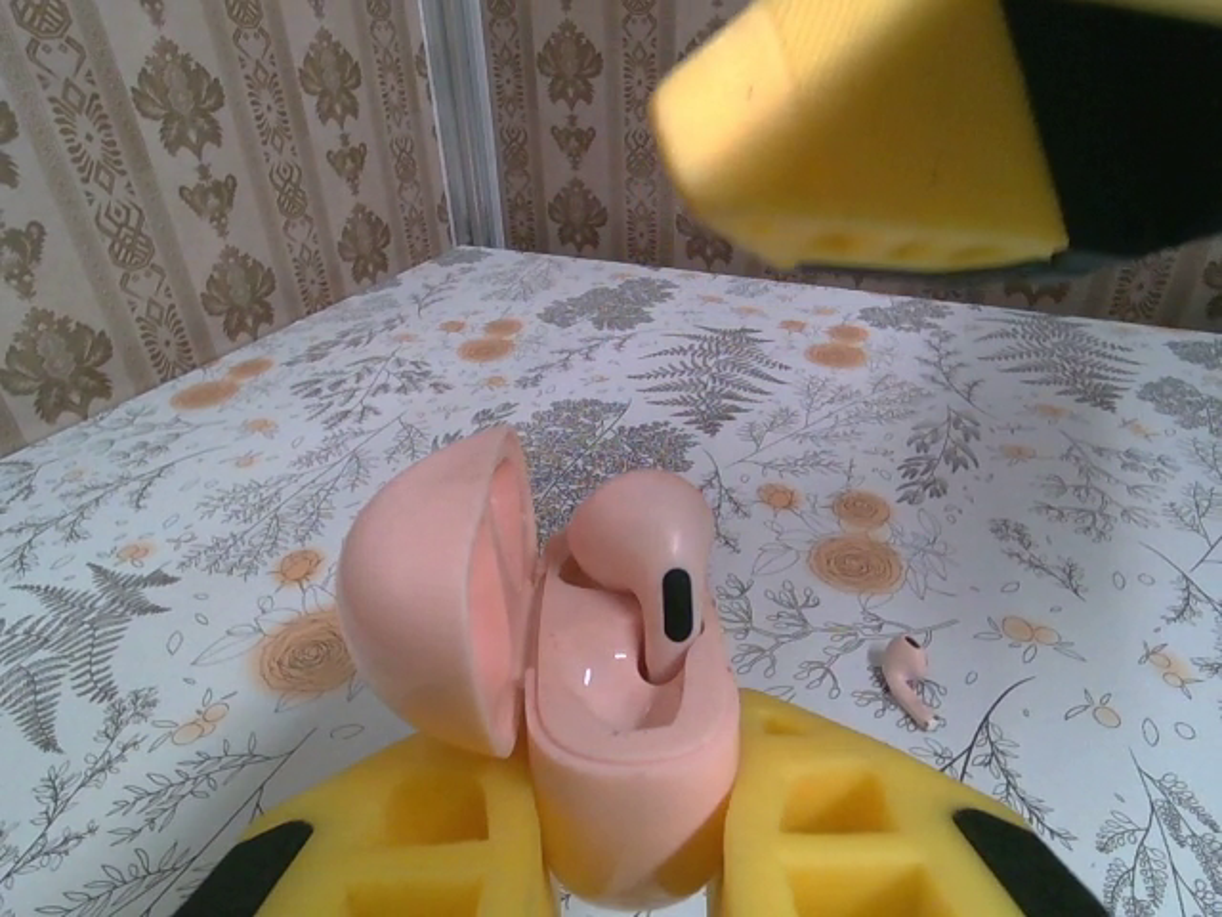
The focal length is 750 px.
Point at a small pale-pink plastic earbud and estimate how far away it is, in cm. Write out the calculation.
Location: (905, 660)
Opposite edges: (899, 637), (916, 723)
Size in the image = √((916 − 899)² + (723 − 637)²) = 88 px
Physical size ≈ 2.8 cm
Depth = focal length × physical size / size in the image = 750 × 2.8 / 88 = 23.9 cm
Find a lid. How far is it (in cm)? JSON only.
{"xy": [434, 581], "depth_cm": 6.2}
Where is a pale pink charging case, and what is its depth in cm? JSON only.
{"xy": [468, 629], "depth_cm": 5.9}
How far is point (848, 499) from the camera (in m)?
0.356
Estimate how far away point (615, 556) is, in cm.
8.1
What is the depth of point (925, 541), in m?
0.327
